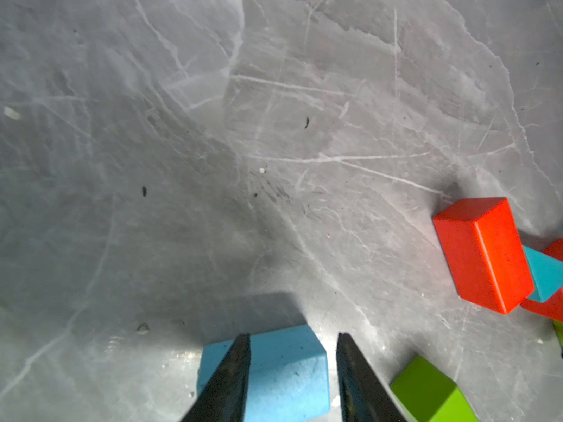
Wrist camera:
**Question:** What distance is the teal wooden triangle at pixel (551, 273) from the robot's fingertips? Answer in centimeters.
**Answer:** 16.8 cm

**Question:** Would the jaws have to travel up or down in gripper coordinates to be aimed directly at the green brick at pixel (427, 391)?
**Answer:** down

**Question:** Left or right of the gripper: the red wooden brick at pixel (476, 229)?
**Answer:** right

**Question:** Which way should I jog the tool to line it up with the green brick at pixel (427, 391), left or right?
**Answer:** right

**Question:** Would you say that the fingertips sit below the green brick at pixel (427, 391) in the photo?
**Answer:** no

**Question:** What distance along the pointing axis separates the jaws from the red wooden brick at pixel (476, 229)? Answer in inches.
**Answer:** 2.1 in

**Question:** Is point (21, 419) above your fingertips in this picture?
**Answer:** no

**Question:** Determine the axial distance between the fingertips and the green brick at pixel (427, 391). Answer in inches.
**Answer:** 0.6 in

